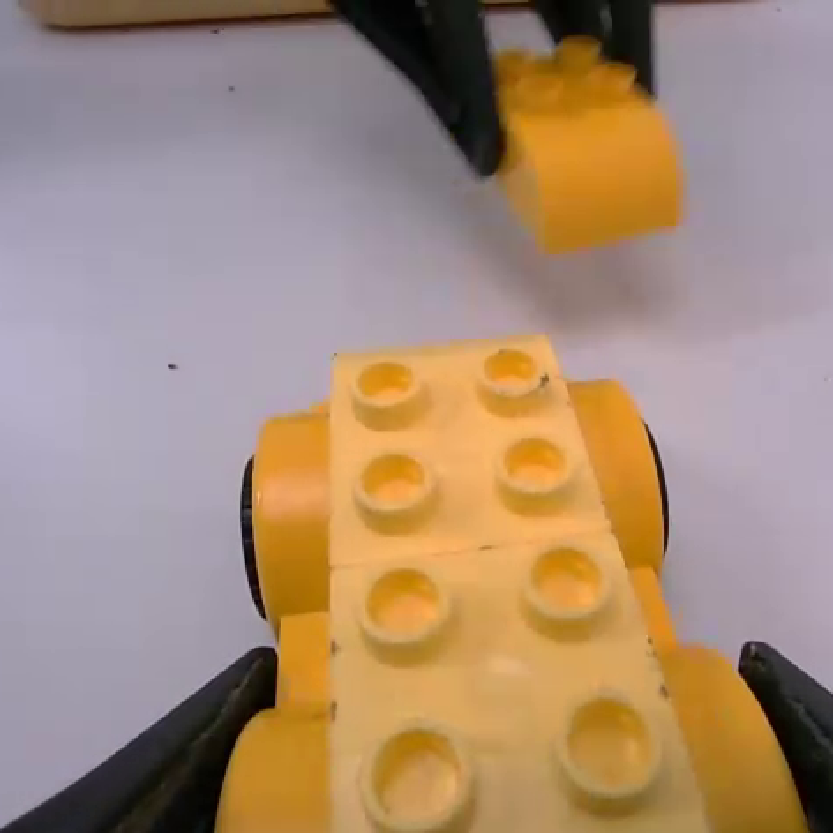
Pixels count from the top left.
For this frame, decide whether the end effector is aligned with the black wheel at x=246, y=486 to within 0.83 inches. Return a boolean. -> false
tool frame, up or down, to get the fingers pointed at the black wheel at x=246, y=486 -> up
